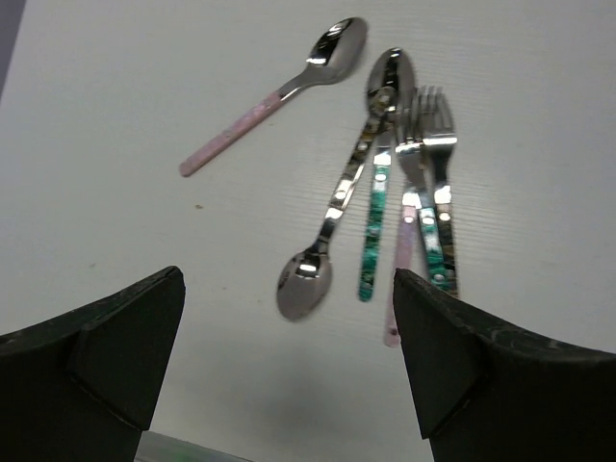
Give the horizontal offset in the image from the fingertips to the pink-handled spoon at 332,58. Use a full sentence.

To be in line with the pink-handled spoon at 332,58, the fingertips should slide 3.1 centimeters right.

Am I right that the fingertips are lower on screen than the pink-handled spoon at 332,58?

Yes.

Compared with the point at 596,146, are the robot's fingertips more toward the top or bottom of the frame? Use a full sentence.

The robot's fingertips are closer to the bottom edge than the point at 596,146.

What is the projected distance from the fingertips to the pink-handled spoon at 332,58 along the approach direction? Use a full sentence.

The forward distance from the fingertips along the tool axis to the pink-handled spoon at 332,58 is 23.7 centimeters.

